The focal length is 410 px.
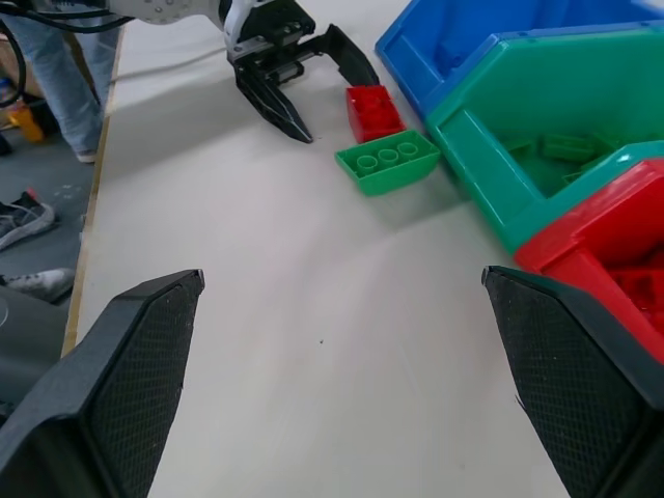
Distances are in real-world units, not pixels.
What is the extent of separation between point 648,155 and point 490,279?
0.117 meters

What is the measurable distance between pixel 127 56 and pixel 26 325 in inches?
10.83

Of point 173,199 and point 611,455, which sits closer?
point 611,455

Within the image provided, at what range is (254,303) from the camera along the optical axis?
0.209 m

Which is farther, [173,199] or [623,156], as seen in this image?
[173,199]

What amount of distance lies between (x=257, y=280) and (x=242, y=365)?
48 mm

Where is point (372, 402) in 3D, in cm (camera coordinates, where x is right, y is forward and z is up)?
(2.0, 17.5, -6.6)

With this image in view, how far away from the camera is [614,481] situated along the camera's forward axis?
6.0 centimetres

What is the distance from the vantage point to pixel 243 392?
0.584 ft

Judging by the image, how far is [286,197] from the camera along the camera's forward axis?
0.855 ft

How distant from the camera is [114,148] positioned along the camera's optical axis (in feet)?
0.983

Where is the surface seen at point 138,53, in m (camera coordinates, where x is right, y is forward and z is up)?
(-0.188, 0.408, 0.195)

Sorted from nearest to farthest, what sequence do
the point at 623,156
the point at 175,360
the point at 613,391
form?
1. the point at 613,391
2. the point at 175,360
3. the point at 623,156

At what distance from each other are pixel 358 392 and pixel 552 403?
0.369 feet

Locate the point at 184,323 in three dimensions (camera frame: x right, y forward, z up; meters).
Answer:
(-0.030, 0.086, -0.016)

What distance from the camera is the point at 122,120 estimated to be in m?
0.324

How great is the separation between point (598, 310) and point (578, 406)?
0.055ft

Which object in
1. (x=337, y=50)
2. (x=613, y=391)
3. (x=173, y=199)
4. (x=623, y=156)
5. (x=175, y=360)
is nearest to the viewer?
(x=613, y=391)

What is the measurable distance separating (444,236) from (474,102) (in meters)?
0.087

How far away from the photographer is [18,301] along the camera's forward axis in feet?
1.236

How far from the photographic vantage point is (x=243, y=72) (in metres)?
0.317

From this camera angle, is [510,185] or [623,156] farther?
[510,185]

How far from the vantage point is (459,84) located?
25.0 centimetres
